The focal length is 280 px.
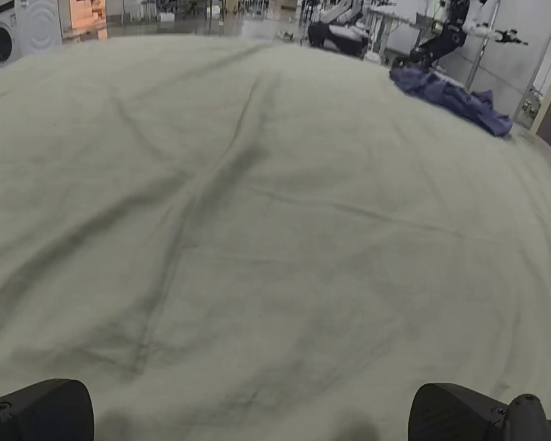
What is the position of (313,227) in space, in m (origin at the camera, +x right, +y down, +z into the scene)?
(0.023, 0.004, 0.175)

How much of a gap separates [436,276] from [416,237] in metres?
0.034

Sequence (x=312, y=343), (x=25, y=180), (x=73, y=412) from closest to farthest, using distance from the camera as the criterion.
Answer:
(x=73, y=412) < (x=312, y=343) < (x=25, y=180)

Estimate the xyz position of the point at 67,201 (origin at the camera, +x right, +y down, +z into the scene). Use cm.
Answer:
(-13.9, -1.6, 15.7)

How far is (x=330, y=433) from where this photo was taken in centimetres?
9.1

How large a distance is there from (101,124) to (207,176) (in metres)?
0.149

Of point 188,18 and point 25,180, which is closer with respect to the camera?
point 25,180

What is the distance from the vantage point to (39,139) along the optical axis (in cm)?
21.3

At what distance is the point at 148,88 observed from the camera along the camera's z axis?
1.061 ft

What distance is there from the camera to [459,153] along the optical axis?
34.3 cm

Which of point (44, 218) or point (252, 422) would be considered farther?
point (44, 218)

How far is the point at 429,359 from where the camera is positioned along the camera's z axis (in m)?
0.121

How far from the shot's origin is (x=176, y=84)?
0.341 metres

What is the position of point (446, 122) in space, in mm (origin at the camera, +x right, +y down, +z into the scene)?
(318, -187, 450)

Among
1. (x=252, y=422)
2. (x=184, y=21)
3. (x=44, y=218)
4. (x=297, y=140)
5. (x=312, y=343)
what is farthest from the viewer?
(x=184, y=21)

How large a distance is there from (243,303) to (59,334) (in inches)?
3.57

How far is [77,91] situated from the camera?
314 mm

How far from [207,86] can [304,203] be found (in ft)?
0.810

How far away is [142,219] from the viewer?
0.157 metres

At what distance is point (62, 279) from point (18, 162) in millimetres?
162

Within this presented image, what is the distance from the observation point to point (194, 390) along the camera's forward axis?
9.6cm

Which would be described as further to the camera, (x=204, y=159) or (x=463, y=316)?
(x=204, y=159)

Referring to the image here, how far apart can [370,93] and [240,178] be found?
368 mm
